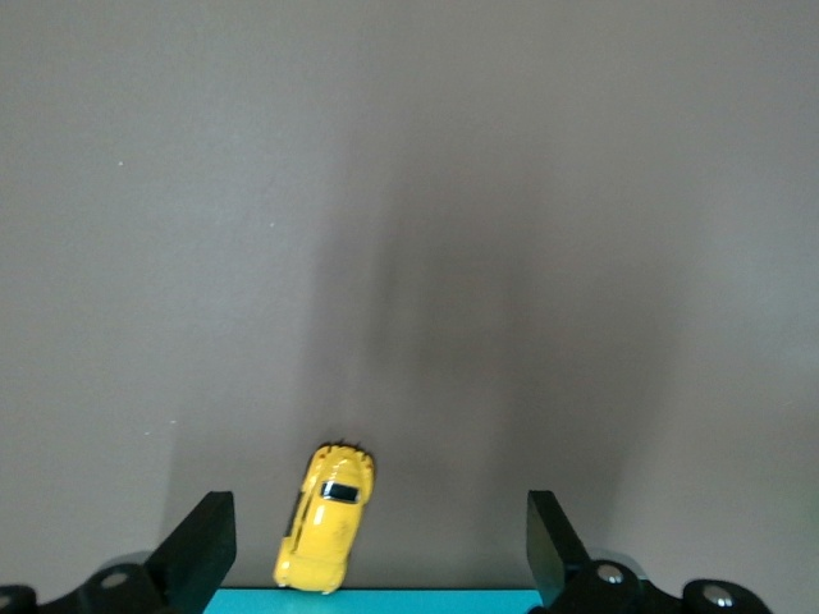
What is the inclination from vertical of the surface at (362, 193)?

90 degrees

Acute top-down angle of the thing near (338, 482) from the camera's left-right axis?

71 degrees

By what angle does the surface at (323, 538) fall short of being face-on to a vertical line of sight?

9 degrees

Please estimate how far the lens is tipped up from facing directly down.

13 degrees

